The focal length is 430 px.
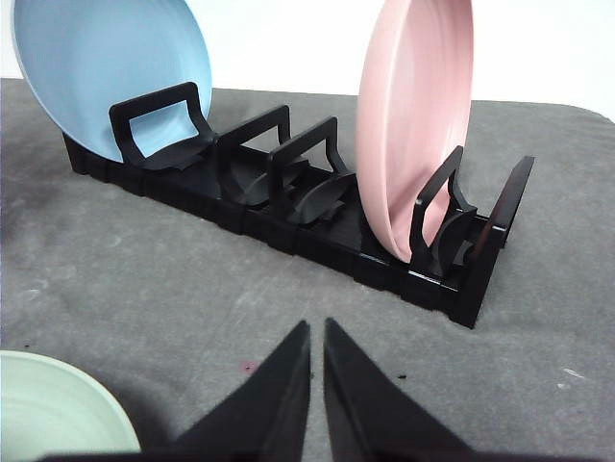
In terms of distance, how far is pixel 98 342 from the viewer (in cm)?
26.2

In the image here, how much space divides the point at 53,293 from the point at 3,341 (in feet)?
0.142

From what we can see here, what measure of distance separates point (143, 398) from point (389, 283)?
0.557ft

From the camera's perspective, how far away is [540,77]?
2.133ft

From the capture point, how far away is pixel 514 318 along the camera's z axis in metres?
0.296

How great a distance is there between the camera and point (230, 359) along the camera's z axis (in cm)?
25.6

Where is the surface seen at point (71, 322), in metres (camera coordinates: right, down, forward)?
(-0.153, 0.058, 0.273)

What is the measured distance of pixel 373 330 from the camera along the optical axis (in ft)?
0.921

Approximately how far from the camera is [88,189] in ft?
1.341

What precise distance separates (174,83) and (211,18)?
0.754ft

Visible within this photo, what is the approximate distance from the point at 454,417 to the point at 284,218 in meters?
0.179

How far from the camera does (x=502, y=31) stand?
61.9 cm

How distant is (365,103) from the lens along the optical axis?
0.229 metres

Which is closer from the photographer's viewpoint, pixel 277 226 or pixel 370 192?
pixel 370 192

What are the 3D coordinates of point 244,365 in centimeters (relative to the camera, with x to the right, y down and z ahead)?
(-4.2, 7.9, 25.3)

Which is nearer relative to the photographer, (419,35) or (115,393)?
(115,393)

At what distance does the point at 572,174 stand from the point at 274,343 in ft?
1.315

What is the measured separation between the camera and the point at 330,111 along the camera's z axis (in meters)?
0.628

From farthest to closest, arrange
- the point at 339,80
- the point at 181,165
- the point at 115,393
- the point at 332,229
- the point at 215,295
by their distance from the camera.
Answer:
the point at 339,80 → the point at 181,165 → the point at 332,229 → the point at 215,295 → the point at 115,393

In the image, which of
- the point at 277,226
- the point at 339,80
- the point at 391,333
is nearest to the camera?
the point at 391,333

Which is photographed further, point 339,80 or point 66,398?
point 339,80

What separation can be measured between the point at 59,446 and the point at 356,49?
2.014ft

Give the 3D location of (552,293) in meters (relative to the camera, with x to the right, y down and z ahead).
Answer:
(0.172, 0.046, 0.319)
